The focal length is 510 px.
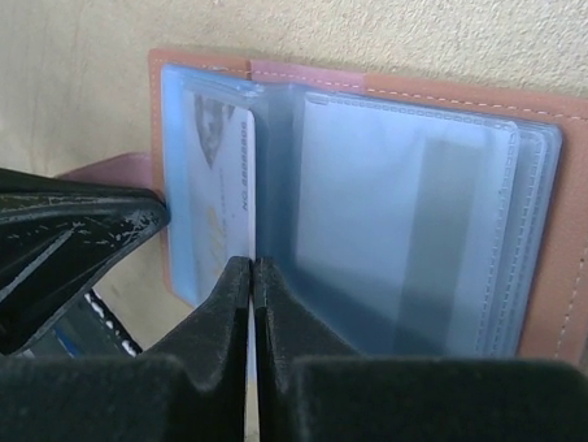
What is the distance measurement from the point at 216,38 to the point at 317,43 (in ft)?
0.144

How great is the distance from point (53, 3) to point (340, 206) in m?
0.199

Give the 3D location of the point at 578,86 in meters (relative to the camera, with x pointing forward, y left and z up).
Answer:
(0.099, -0.053, 0.025)

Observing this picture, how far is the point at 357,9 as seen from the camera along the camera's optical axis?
0.127 metres

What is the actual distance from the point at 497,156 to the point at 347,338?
6.5 cm

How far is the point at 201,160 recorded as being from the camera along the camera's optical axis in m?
0.166

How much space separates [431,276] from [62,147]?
0.757 ft

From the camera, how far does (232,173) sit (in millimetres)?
151

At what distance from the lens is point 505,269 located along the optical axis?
11.0 cm

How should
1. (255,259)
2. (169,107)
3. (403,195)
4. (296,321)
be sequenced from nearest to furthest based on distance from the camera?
(296,321) → (403,195) → (255,259) → (169,107)

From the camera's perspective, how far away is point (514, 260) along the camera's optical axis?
10.9 cm

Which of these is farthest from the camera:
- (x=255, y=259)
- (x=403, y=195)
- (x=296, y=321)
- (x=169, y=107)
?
(x=169, y=107)

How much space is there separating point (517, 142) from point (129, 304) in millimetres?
220

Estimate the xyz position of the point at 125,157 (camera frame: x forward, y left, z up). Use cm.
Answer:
(21.3, 7.2, 2.7)

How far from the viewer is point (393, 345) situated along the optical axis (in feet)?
0.436

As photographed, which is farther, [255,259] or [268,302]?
[255,259]

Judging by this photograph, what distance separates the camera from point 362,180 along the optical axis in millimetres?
127

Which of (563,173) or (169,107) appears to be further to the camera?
(169,107)

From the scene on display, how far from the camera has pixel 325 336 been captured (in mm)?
89

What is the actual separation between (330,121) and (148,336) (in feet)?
0.578

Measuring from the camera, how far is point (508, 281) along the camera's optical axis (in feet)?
0.363

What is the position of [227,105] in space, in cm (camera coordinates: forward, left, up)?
(14.5, 1.9, 3.3)

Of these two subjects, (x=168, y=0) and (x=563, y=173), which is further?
(x=168, y=0)
